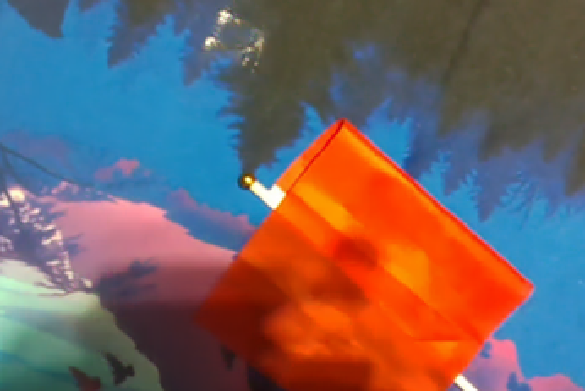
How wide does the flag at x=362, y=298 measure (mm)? 142 mm
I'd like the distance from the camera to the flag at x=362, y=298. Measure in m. 0.426 m
